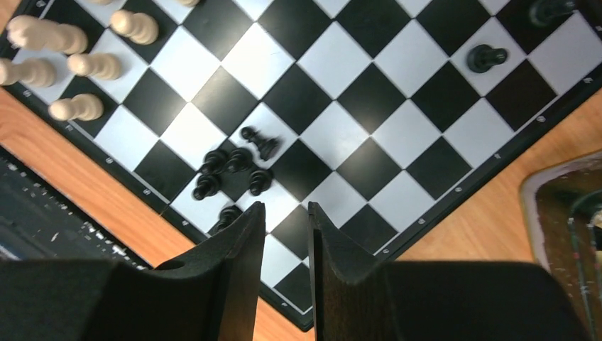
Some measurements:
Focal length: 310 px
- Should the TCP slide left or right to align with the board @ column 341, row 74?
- The answer is right.
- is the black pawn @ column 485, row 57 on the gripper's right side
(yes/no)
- Yes
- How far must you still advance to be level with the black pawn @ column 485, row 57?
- 7.2 cm more.
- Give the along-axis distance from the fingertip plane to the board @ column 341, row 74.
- 7.9 cm more.
